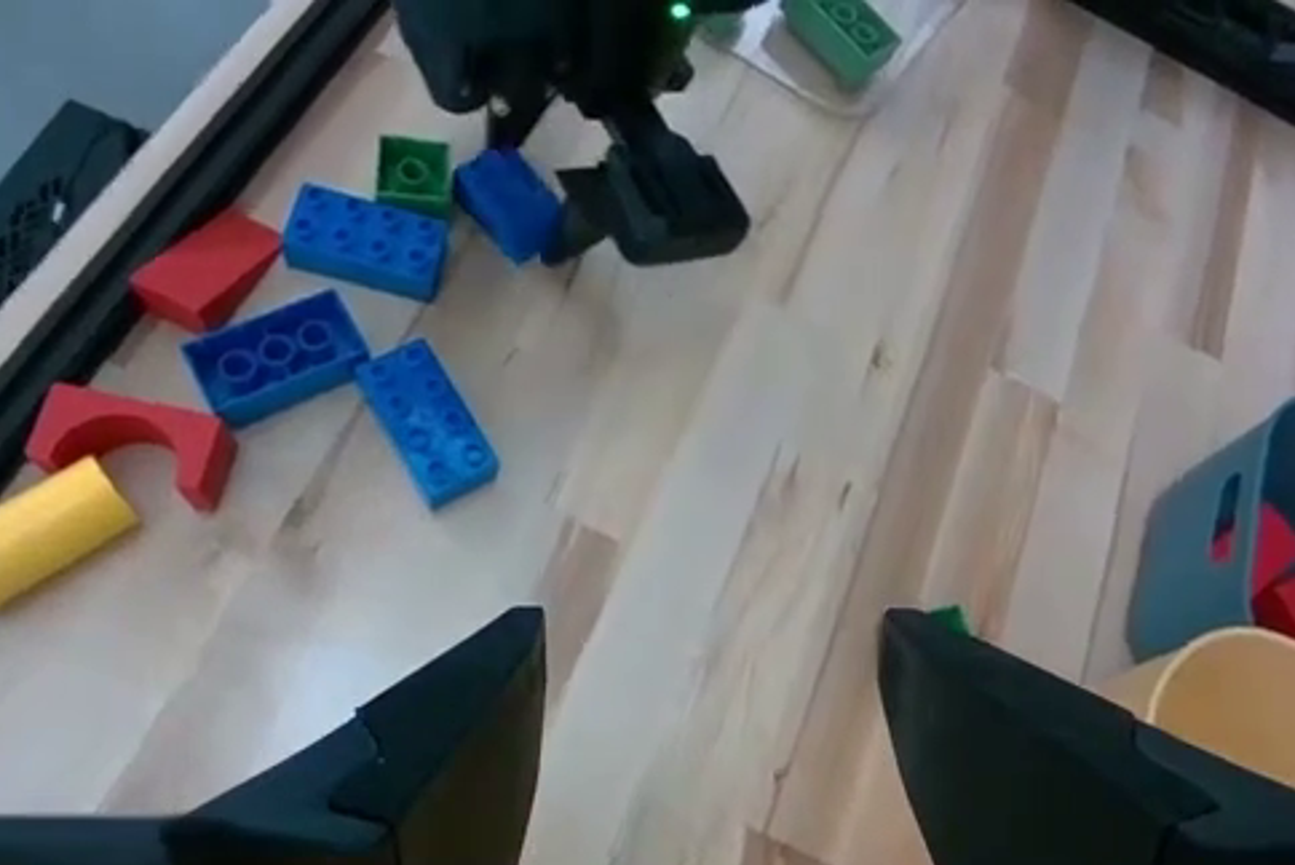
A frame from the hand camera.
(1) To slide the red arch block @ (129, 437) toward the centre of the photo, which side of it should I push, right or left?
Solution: left
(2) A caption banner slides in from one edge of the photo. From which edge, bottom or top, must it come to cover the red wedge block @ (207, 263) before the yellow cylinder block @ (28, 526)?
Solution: top
